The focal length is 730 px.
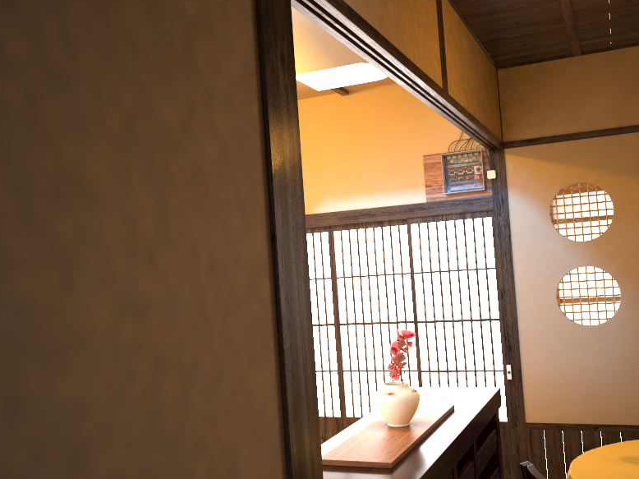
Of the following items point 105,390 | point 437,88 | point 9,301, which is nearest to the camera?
point 9,301

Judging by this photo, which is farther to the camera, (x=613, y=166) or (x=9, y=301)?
(x=613, y=166)

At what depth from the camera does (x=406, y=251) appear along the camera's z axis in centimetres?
775

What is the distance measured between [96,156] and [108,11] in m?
0.26

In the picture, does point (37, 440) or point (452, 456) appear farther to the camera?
point (452, 456)

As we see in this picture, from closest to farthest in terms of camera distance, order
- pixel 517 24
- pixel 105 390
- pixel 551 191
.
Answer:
pixel 105 390 → pixel 517 24 → pixel 551 191

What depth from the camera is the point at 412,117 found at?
567cm

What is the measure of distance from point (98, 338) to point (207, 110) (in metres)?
0.57

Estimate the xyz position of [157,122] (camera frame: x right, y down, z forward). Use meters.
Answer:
(-0.30, -0.21, 1.32)

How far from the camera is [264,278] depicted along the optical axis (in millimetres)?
1669

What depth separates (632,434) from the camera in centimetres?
506

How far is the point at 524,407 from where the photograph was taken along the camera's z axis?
534cm

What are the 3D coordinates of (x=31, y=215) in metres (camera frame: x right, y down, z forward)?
(-0.41, -0.03, 1.01)

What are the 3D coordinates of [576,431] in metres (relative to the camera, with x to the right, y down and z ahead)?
(1.81, 1.36, 5.19)

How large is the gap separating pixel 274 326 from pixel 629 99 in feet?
13.9

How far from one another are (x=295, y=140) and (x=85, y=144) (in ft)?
2.61

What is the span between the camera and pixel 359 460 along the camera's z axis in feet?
8.16

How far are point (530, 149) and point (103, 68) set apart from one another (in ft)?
15.0

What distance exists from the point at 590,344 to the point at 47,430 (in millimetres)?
4770

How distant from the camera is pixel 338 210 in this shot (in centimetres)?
590

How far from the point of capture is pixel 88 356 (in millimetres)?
1100

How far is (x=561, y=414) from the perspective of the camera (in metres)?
5.24

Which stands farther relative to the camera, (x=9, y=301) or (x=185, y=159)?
(x=185, y=159)
